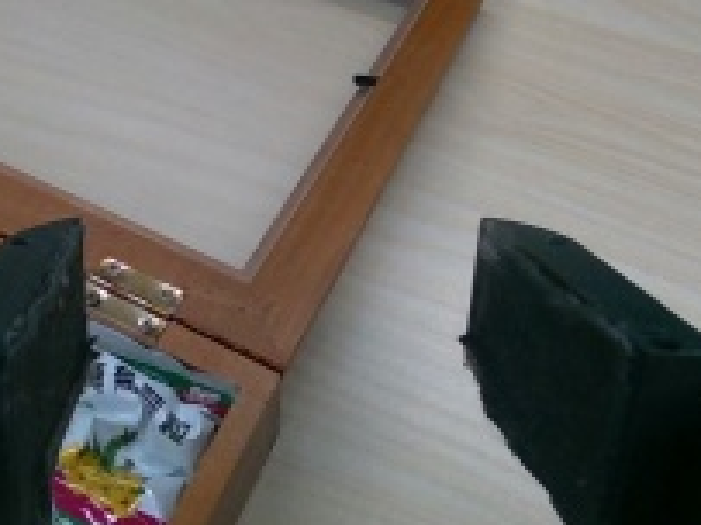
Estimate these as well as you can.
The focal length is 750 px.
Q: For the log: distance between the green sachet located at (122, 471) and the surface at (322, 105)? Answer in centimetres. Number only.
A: 15.9
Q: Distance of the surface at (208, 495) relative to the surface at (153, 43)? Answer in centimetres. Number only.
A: 19.2
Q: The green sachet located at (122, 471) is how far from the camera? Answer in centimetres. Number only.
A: 16.6
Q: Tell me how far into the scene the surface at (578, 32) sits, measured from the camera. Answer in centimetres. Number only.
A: 30.4
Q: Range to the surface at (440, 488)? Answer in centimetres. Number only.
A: 21.9
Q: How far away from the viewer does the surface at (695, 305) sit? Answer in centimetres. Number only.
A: 25.3
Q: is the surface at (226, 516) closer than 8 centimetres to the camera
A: no
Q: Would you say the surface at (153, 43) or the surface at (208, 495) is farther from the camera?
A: surface at (153, 43)
